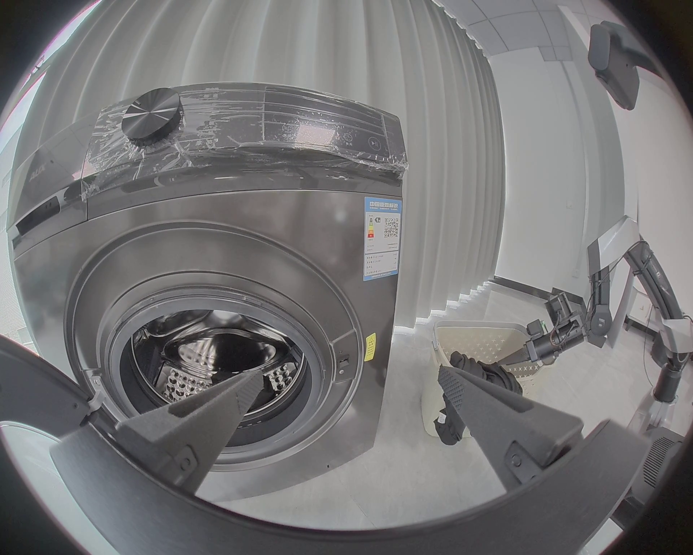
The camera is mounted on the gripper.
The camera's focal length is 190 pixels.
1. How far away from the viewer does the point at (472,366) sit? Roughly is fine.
14 inches
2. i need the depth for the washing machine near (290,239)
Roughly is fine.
7 inches
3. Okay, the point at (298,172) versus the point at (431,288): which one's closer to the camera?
The point at (298,172)
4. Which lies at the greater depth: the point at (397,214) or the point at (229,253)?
The point at (397,214)
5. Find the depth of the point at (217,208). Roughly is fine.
6 inches
